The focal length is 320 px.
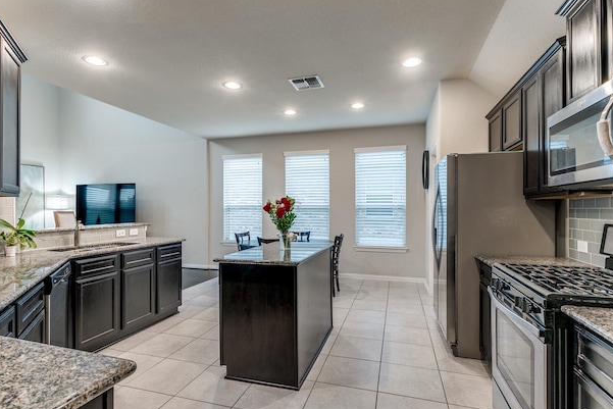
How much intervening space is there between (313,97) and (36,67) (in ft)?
9.81

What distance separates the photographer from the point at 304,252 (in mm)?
2809

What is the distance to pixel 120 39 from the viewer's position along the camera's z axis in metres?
2.70

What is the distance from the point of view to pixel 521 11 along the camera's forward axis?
2.34m

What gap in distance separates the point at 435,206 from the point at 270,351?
2162 millimetres

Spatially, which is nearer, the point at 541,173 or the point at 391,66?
the point at 541,173

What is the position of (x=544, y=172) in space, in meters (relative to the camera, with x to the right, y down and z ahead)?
(1.70, -0.22, 2.34)

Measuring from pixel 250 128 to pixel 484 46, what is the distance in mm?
3947

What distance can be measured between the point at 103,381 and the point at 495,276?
2233 mm

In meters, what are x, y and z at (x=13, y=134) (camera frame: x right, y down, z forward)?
(-2.11, -0.51, 2.28)

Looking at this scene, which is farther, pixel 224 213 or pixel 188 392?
pixel 224 213

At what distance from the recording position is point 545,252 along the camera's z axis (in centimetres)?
269

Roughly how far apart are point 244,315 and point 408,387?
1341 mm

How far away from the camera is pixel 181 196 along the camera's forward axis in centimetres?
696

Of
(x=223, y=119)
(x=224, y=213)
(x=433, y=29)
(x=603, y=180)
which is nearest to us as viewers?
(x=603, y=180)

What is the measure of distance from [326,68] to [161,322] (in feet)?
11.2

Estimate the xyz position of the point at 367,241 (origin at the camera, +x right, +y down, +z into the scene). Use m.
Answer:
(1.12, 0.68, 5.93)

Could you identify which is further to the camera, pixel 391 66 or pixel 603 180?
pixel 391 66

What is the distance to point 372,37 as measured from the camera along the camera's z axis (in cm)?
274

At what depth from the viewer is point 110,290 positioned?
3068 millimetres

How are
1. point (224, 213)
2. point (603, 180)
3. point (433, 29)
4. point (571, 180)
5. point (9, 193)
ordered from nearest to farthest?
point (603, 180) < point (571, 180) < point (9, 193) < point (433, 29) < point (224, 213)

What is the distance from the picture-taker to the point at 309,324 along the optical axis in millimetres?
2687

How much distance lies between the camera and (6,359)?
872mm
